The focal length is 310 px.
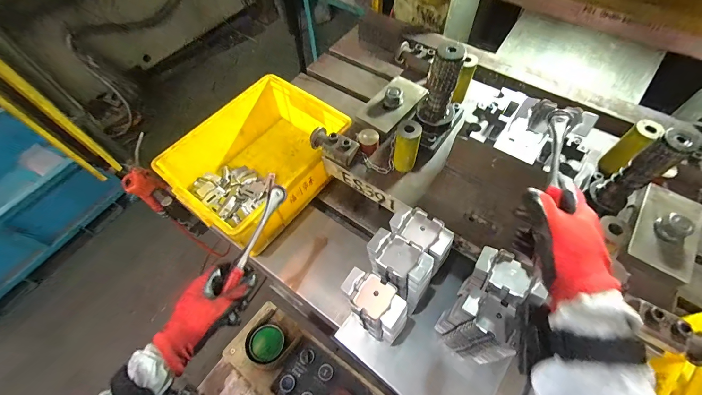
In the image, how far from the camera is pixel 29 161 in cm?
181.8

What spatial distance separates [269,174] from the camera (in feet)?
2.392

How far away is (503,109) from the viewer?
0.499m

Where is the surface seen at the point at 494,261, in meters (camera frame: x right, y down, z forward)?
(0.205, 0.092, 0.442)

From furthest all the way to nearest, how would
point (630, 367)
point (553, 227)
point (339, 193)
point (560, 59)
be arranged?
point (560, 59) > point (339, 193) > point (553, 227) > point (630, 367)

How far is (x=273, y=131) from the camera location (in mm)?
800

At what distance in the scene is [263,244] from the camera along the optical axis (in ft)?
2.111

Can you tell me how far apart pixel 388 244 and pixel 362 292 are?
78 millimetres

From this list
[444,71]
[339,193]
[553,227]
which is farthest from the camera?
[339,193]

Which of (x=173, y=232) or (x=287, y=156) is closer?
(x=287, y=156)

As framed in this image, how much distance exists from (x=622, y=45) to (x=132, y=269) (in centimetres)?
245.4

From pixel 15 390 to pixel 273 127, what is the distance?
5.618 feet

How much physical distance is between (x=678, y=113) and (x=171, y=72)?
9.482 ft

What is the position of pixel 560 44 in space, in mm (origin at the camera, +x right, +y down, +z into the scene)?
(712, -521, 1055)

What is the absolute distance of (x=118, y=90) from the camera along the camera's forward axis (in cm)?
205.2

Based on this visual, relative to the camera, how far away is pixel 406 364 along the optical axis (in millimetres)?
537

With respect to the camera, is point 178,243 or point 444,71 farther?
point 178,243

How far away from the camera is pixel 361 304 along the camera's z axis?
0.437 meters

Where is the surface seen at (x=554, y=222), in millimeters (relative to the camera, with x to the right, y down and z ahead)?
(200, 24, 304)

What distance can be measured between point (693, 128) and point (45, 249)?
262.5 cm

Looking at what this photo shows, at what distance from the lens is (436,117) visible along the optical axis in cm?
57.8

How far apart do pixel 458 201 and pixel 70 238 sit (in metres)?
2.144
